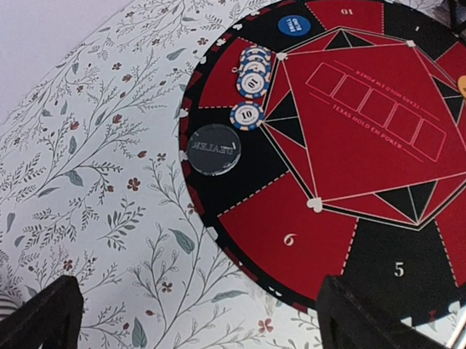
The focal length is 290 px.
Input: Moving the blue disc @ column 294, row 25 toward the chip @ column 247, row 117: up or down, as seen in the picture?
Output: Down.
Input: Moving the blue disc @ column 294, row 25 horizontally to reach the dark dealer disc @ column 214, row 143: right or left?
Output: Left.
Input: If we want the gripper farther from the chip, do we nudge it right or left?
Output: Left.
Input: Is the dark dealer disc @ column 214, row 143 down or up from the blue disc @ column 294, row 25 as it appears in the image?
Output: Down.
